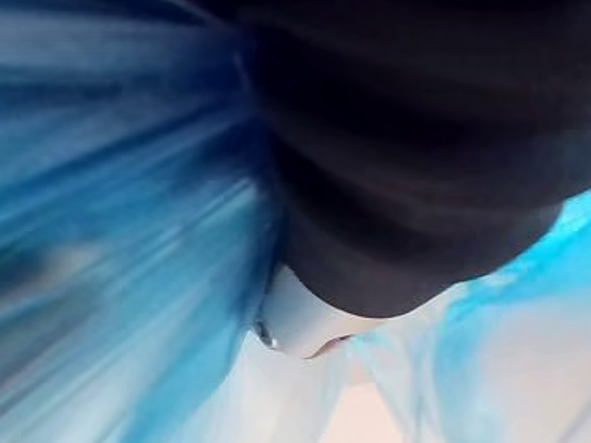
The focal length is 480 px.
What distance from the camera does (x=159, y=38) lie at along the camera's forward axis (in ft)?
0.329

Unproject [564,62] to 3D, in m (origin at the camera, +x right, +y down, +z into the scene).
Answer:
(0.032, -0.019, 0.066)

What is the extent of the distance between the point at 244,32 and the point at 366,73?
3.3cm

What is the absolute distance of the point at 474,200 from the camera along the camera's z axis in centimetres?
8.9

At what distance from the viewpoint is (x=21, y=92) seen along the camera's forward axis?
0.095m

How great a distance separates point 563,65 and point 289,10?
3.8 centimetres

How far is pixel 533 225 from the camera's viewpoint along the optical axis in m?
0.099

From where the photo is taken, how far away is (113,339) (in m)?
0.127

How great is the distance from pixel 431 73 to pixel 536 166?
0.93 inches

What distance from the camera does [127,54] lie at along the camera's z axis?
100mm

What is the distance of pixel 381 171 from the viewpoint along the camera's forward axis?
90 millimetres

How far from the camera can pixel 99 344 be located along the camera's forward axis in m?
0.124

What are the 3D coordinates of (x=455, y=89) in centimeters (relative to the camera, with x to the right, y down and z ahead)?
(2.2, -1.9, 7.5)

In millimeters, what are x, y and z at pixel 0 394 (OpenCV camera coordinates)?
(-73, 43, 108)

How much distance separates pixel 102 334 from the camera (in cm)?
12.4

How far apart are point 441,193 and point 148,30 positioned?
2.55 inches
